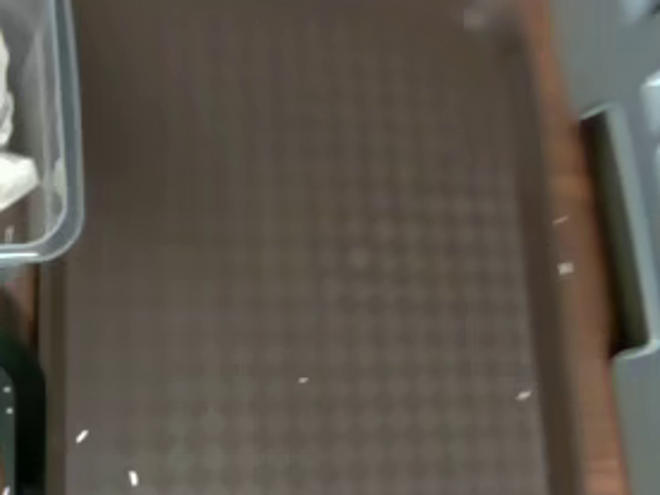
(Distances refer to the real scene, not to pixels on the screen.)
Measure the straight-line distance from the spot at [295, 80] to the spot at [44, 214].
19.8 centimeters
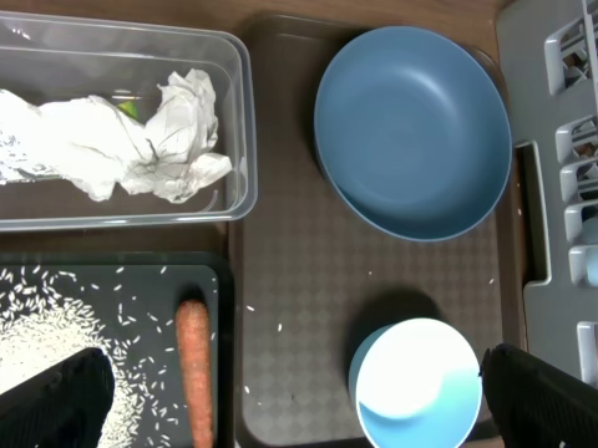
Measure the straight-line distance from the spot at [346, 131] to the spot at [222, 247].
16.7 centimeters
